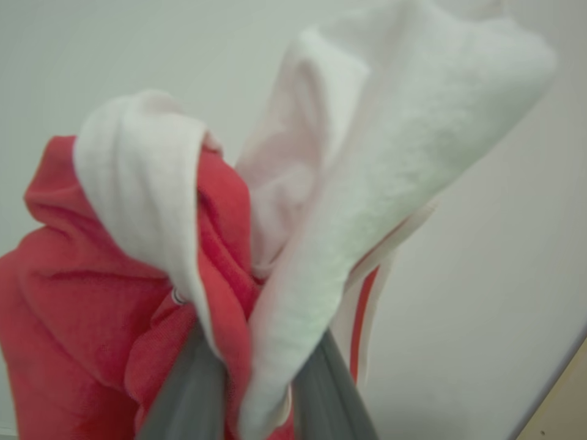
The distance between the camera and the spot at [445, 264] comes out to 56.4cm.
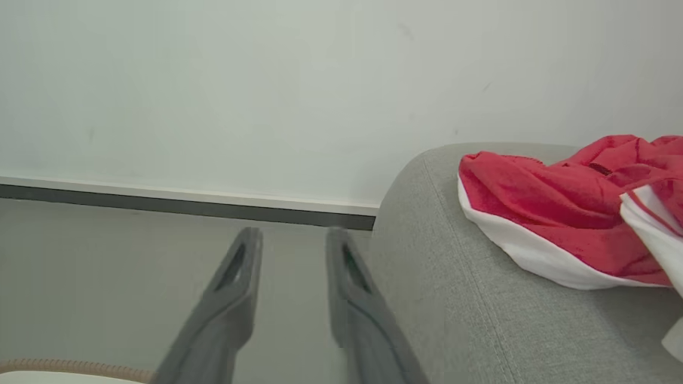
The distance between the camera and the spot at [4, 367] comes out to 34.0cm.
